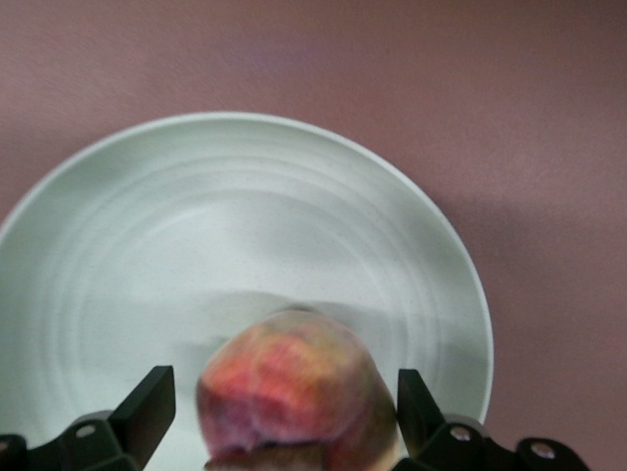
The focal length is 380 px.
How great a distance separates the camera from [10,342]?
0.171 metres

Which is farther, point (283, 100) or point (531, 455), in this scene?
point (283, 100)

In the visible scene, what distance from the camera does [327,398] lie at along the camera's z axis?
0.130 meters

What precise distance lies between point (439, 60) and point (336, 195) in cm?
7.7

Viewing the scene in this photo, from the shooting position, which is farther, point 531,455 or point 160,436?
point 160,436

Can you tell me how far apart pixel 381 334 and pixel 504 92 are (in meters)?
0.128

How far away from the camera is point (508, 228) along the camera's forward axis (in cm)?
18.6

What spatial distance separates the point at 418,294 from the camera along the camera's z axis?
0.596ft

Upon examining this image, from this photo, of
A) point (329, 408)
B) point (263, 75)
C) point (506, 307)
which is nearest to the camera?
point (329, 408)

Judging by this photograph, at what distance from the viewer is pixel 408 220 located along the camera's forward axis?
0.167 m

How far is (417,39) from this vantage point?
170 mm

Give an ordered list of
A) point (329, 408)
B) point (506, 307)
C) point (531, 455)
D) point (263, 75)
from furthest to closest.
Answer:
point (506, 307)
point (263, 75)
point (329, 408)
point (531, 455)

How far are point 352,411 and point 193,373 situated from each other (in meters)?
0.093

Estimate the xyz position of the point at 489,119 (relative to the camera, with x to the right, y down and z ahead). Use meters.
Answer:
(0.082, -0.054, 0.177)

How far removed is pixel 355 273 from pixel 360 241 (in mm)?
16

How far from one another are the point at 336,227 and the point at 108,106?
0.115 meters

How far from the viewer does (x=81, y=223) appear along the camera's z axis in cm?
16.6

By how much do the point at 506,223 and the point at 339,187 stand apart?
0.086 metres

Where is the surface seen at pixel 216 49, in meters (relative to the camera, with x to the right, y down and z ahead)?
(-0.043, -0.082, 0.167)

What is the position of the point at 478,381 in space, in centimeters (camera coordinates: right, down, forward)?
(7.6, 6.7, 17.4)

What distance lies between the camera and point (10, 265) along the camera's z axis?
16.0cm

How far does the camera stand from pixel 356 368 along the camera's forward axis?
0.139 meters
